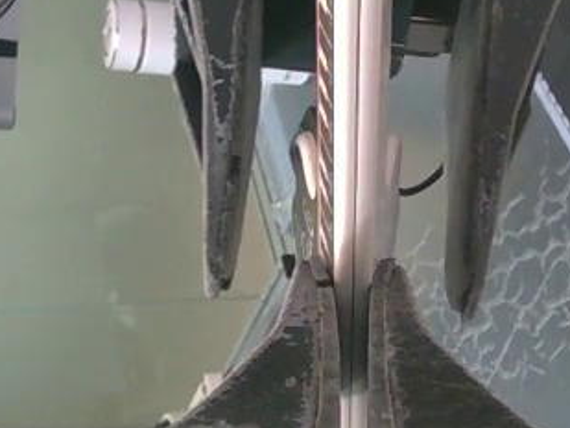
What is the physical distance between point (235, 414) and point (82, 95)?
89.6cm

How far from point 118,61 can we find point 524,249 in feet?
1.430

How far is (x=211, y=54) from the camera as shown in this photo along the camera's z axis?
0.509ft

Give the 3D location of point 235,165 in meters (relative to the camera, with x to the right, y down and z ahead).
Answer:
(-0.009, -0.010, 0.156)

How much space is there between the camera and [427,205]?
2.090 feet

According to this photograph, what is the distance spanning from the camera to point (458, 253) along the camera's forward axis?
0.158 meters

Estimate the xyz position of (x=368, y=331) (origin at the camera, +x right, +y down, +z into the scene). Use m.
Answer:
(0.011, 0.016, 0.107)

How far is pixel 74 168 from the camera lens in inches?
38.97

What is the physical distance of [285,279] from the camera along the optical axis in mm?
868

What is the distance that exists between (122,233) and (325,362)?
0.975 metres

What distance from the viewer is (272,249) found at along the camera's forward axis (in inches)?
36.87

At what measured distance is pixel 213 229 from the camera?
0.522ft

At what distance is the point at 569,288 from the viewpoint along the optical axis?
0.484 metres

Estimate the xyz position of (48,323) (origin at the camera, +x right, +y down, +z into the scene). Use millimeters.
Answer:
(-301, 140, 1066)

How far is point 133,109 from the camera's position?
3.178 feet
